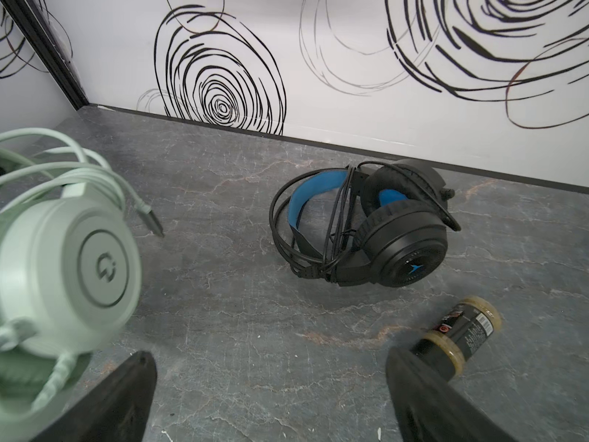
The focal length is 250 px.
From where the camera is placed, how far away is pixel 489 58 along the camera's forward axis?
37.1 centimetres

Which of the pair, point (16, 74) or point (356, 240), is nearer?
point (356, 240)

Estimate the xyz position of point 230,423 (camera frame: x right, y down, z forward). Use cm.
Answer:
(-6.5, 18.9, 24.3)

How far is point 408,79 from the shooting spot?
16.27 inches

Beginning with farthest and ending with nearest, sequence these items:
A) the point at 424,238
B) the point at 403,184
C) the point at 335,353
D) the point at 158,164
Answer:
1. the point at 158,164
2. the point at 403,184
3. the point at 335,353
4. the point at 424,238

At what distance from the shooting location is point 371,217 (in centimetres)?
28.6

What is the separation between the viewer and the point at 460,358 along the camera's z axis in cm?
25.4

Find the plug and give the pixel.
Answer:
(153,224)

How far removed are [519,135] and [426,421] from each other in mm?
504

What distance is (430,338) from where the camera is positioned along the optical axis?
0.267m

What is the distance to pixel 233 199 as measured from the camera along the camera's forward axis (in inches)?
16.18

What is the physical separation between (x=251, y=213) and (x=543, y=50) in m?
0.437

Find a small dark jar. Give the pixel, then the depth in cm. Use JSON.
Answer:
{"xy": [455, 341], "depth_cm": 26.0}

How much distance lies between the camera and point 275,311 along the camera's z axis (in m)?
0.307

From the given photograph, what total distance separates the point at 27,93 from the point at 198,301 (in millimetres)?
663

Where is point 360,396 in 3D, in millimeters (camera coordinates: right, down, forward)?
(66, 167, 261)

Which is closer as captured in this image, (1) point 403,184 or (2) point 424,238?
(2) point 424,238

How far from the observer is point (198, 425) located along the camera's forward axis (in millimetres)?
239

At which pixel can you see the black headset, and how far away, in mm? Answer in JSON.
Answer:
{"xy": [383, 225], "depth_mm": 273}
